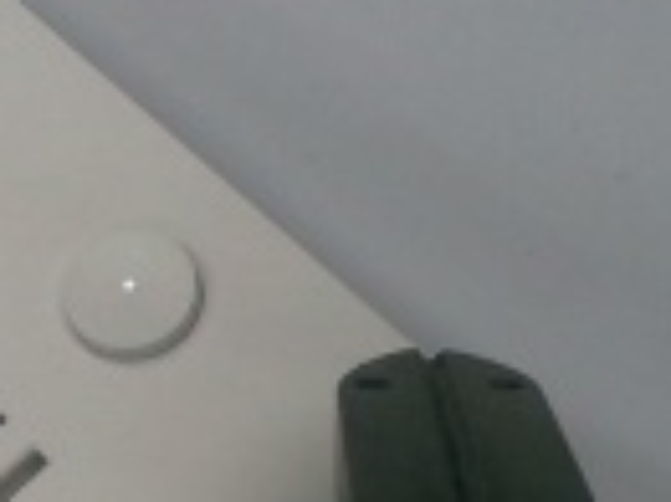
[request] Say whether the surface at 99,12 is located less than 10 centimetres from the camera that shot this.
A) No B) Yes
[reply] A
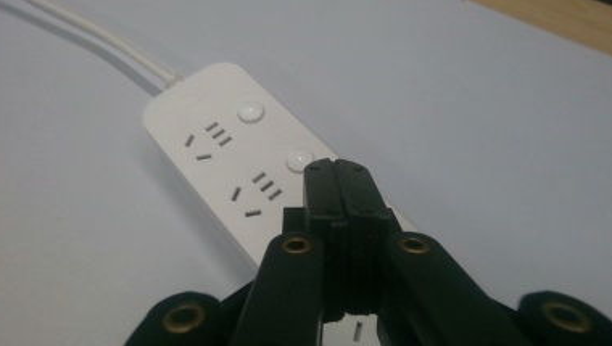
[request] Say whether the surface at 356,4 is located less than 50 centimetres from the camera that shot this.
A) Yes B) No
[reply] A
